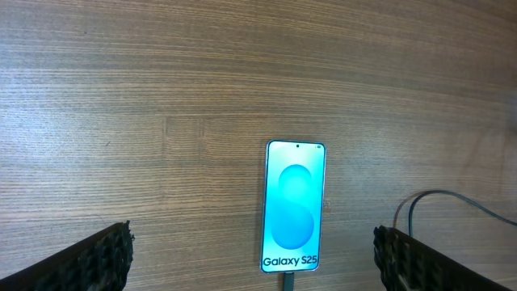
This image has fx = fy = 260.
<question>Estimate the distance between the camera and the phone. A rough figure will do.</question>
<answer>293mm</answer>
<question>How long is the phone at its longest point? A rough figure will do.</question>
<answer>144mm</answer>
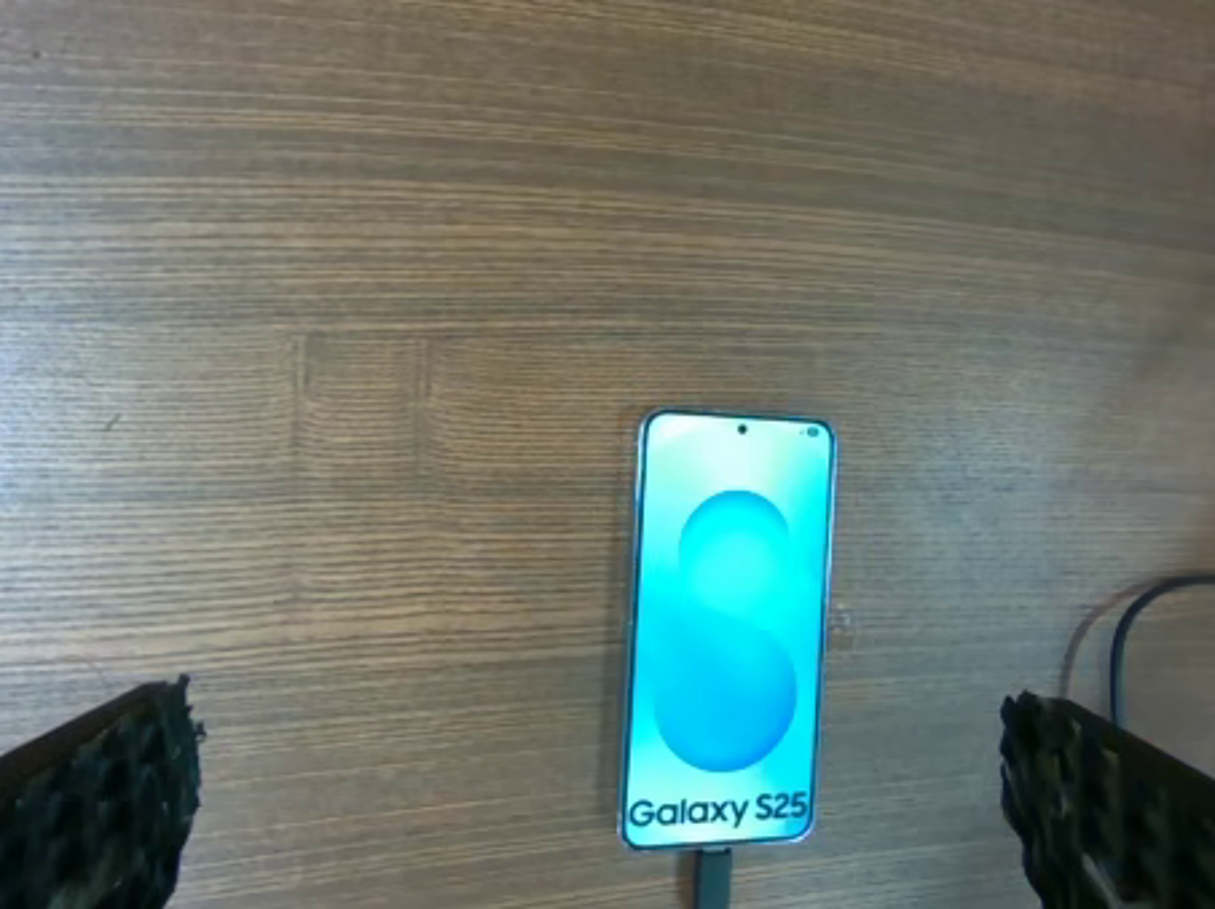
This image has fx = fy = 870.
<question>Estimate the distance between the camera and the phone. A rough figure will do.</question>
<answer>294mm</answer>
